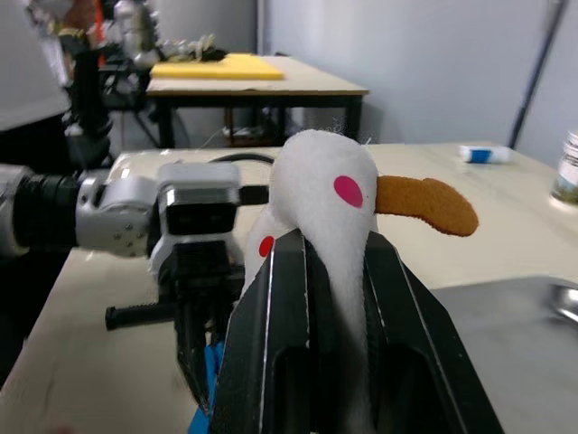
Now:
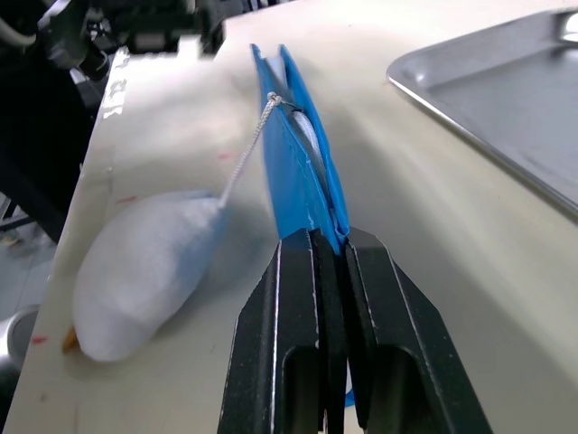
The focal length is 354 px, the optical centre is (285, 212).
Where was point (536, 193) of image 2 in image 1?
out of view
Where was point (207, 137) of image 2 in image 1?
hidden
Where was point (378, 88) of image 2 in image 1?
hidden
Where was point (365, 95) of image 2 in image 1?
hidden
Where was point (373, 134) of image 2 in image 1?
hidden
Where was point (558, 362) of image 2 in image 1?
out of view
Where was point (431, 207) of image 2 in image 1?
out of view
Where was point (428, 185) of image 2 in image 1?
out of view
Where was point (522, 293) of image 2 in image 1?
out of view
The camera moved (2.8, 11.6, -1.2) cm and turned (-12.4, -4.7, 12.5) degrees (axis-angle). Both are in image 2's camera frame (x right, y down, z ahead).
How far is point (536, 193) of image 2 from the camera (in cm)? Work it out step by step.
In image 1: out of view, so can't triangulate
Estimated depth ~ 19.2 cm
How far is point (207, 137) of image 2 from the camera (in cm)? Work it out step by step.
In image 1: hidden, so can't triangulate
Estimated depth ~ 32.3 cm
